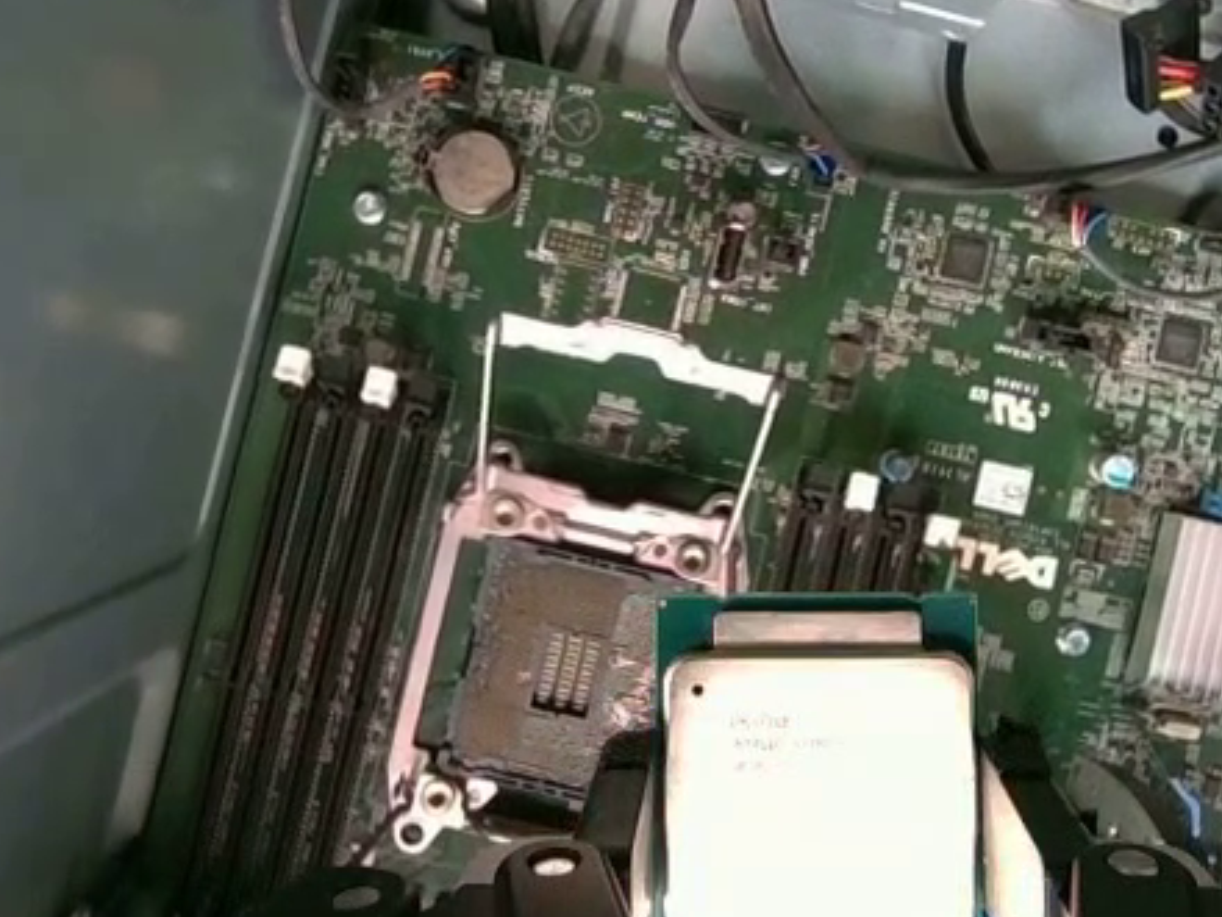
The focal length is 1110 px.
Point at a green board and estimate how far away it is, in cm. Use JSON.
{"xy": [959, 345], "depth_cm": 27.5}
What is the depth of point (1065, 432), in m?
0.28
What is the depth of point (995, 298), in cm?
27.6
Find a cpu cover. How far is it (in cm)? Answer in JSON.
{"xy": [631, 345], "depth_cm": 27.1}
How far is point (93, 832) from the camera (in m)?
0.25
